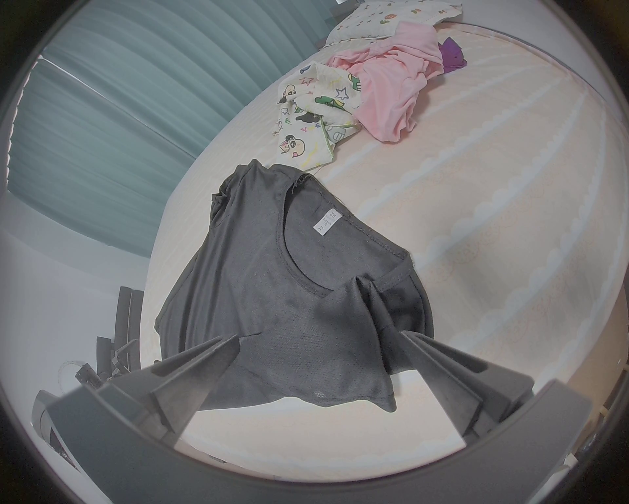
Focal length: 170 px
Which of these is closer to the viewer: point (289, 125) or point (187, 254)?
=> point (289, 125)
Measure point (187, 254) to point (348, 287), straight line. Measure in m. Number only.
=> 0.468
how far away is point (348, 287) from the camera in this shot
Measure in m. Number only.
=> 0.132
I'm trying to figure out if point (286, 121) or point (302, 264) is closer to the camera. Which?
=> point (302, 264)
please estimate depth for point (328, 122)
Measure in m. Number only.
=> 0.210
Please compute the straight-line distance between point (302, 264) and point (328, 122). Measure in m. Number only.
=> 0.204
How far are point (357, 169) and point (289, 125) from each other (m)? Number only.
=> 0.139
